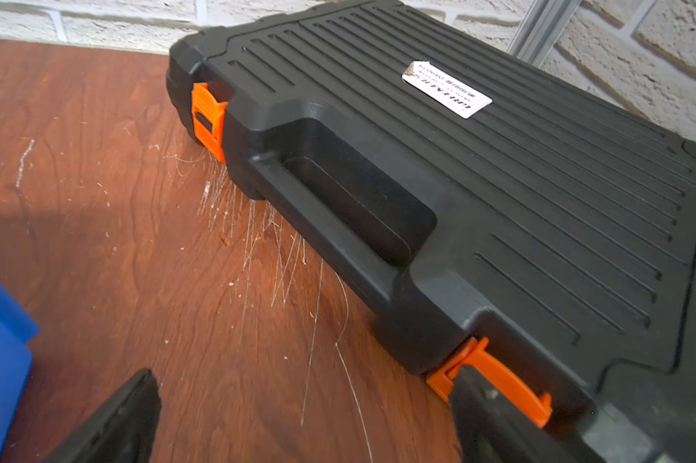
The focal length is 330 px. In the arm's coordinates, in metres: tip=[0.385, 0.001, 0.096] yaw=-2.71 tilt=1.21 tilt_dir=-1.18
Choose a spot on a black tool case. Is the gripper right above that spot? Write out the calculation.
Black tool case: at (486, 217)
Spot straight below the gripper: (282, 440)
Gap right in the picture ≈ 0.099 m
Gap up in the picture ≈ 0.080 m
Picture right, in the arm's axes = (cos(yaw), sin(yaw)) = (cos(-2.71), sin(-2.71)) = (-0.908, -0.418)
Picture up, in the arm's axes = (-sin(yaw), cos(yaw)) = (0.418, -0.908)
Move = gap right · picture right + gap up · picture up = 0.099 · (-0.908, -0.418) + 0.080 · (0.418, -0.908) = (-0.056, -0.114) m
New position = tip + move = (0.385, 0.001) + (-0.056, -0.114) = (0.329, -0.113) m
Length of the move = √((-0.056)² + (-0.114)²) = 0.127 m
Lined up (within 0.02 m)? 0.127 ≥ 0.02, so no
